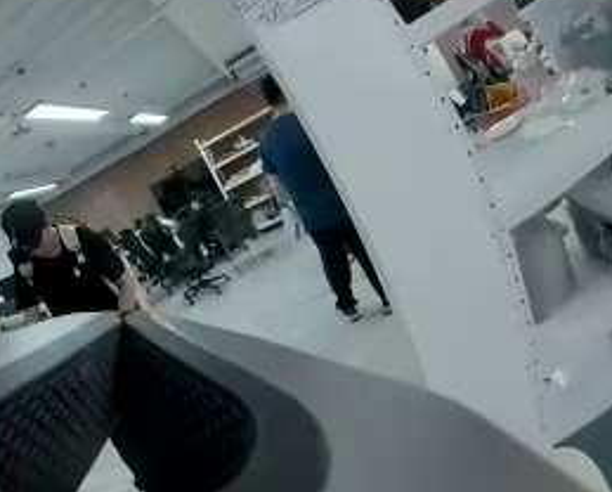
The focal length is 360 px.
distance from camera to the spot at 391,242: 28 in
distance from camera to the spot at 426,102: 26 in
distance from camera to the spot at 355,147: 26 in
distance from camera to the spot at 142,133: 162 in
